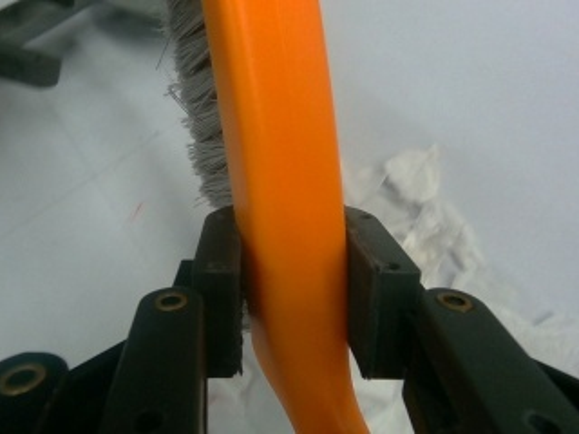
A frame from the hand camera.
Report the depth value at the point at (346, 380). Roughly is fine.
94 mm
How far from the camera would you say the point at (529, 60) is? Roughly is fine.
263 mm
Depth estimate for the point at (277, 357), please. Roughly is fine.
91 mm
